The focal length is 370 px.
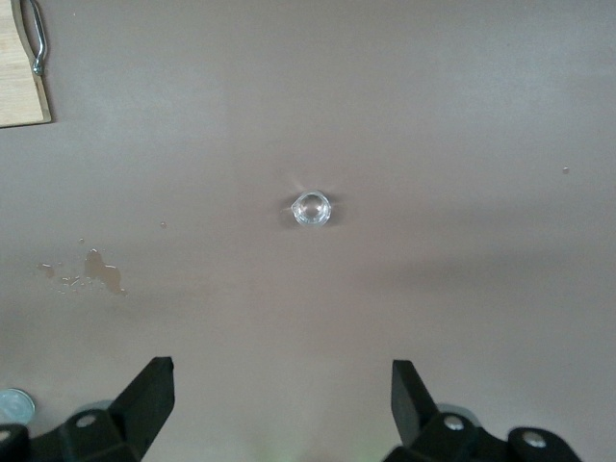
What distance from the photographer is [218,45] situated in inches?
19.70

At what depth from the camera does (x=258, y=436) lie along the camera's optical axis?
0.645 m

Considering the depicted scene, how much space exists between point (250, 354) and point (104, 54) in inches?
19.33

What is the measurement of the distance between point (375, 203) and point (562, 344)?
0.389m

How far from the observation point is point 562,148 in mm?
529

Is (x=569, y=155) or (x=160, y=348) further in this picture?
(x=160, y=348)

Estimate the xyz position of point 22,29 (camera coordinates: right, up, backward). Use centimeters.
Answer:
(-37.8, 26.7, -48.7)

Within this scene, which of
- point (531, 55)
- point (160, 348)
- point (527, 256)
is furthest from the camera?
point (160, 348)

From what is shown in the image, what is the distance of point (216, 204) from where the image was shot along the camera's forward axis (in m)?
0.551

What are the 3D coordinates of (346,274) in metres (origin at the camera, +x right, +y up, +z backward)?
(0.056, -0.065, -0.575)

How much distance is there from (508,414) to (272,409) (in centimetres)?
40.4

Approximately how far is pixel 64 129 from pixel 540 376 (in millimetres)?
836

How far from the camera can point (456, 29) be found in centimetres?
49.4

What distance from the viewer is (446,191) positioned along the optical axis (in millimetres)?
544

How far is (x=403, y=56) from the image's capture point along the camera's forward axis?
0.502 metres

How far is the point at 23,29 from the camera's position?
48.8cm

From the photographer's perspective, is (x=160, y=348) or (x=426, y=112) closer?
(x=426, y=112)
